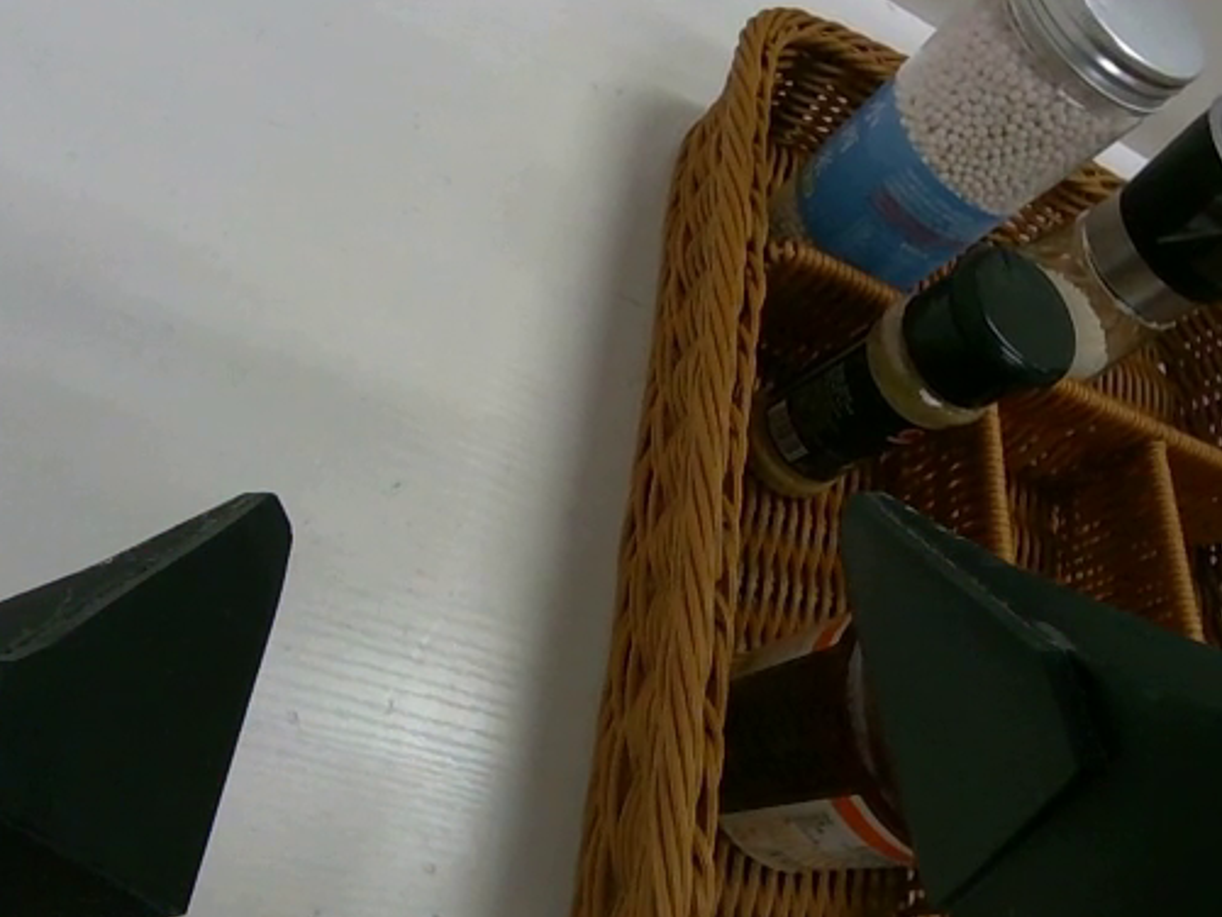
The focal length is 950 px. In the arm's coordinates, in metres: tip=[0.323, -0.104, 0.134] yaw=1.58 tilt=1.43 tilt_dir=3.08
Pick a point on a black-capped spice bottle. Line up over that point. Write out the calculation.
Black-capped spice bottle: at (979, 337)
Where the gripper would land: (355, 689)
Gap right in the image ~ 0.121 m
Gap up in the image ~ 0.077 m
Image right, in the arm's axes = (cos(yaw), sin(yaw)) = (cos(1.58), sin(1.58)) = (-0.009, 1.000)
Image up, in the arm's axes = (-sin(yaw), cos(yaw)) = (-1.000, -0.009)
Move = gap right * image right + gap up * image up = 0.121 * (-0.009, 1.000) + 0.077 * (-1.000, -0.009) = (-0.078, 0.120) m
Goal = tip + move = (0.323, -0.104) + (-0.078, 0.120) = (0.245, 0.016) m
Distance to move = sqrt((-0.078)**2 + 0.120**2) = 0.143 m
Lined up before the move (within 0.02 m)? 0.143 >= 0.02, so no
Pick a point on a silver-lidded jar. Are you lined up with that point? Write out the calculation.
Silver-lidded jar: at (1076, 42)
Where the gripper would land: (355, 689)
Gap right in the image ~ 0.128 m
Gap up in the image ~ 0.145 m
Image right, in the arm's axes = (cos(yaw), sin(yaw)) = (cos(1.58), sin(1.58)) = (-0.009, 1.000)
Image up, in the arm's axes = (-sin(yaw), cos(yaw)) = (-1.000, -0.009)
Move = gap right * image right + gap up * image up = 0.128 * (-0.009, 1.000) + 0.145 * (-1.000, -0.009) = (-0.146, 0.127) m
Goal = tip + move = (0.323, -0.104) + (-0.146, 0.127) = (0.177, 0.023) m
Distance to move = sqrt((-0.146)**2 + 0.127**2) = 0.194 m
Lined up (within 0.02 m)? 0.194 >= 0.02, so no
